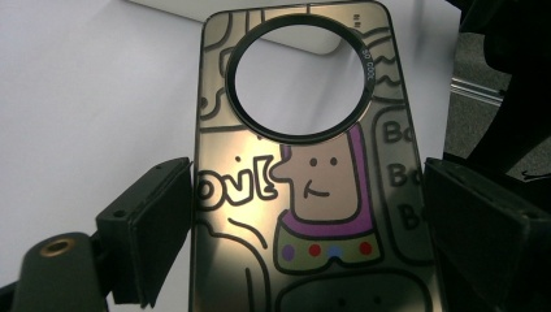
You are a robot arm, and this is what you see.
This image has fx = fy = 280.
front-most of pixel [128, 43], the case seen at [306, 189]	the case seen at [306, 189]
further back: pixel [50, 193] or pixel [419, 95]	pixel [419, 95]
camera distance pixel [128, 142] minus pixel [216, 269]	14.6 cm
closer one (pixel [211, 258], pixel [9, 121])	pixel [211, 258]
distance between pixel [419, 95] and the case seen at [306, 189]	22.6 cm
